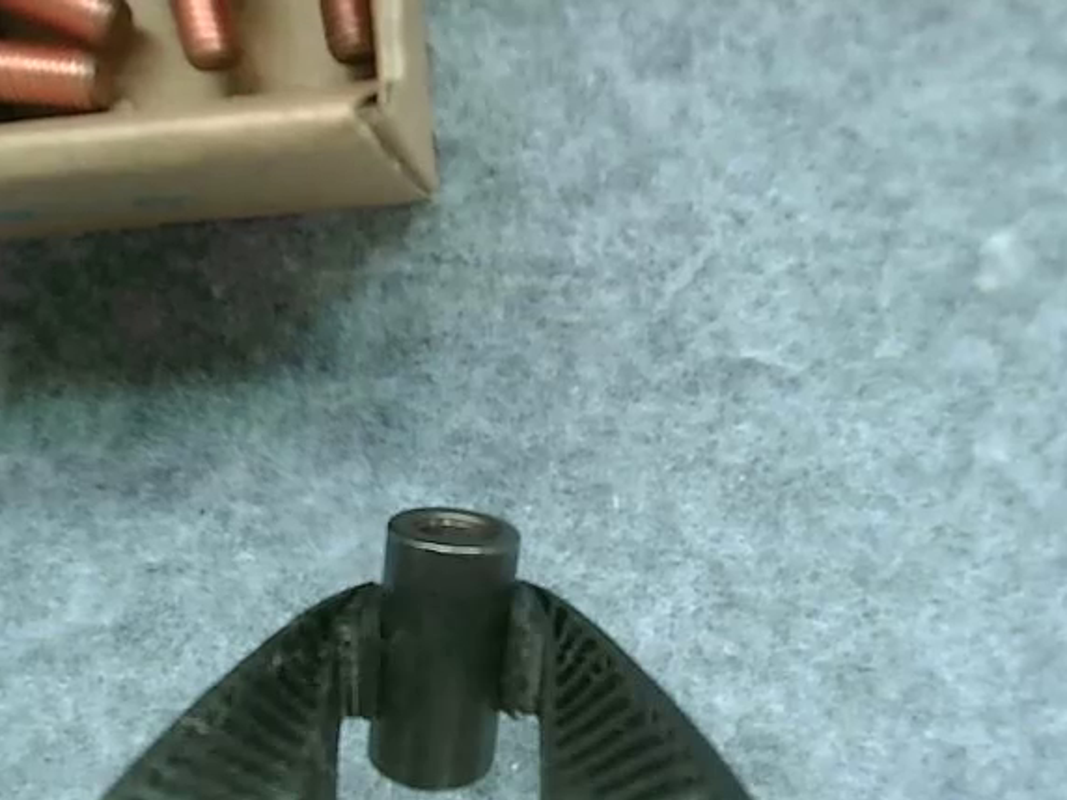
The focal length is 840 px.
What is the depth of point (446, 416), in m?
0.151
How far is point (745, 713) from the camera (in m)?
0.153
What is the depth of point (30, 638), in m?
0.164
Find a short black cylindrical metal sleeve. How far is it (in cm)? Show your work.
Location: (448, 560)
Opposite edges: (421, 788), (461, 509)
Size in pixels = √((461 - 421)² + (788 - 509)²) = 282 px
True size ≈ 3.9 cm
Distance from the camera = focal length × true size / size in pixels = 840 × 3.9 / 282 = 11.6 cm
